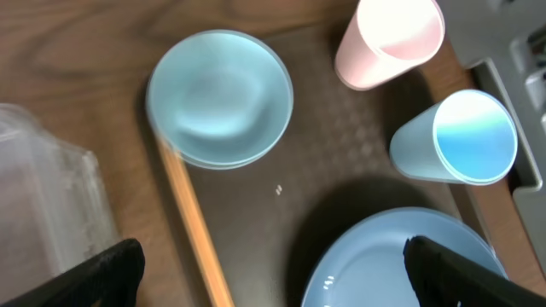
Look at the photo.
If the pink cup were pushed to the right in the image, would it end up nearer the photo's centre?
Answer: No
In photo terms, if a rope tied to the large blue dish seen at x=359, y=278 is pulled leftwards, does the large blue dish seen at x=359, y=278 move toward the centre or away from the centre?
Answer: Toward the centre
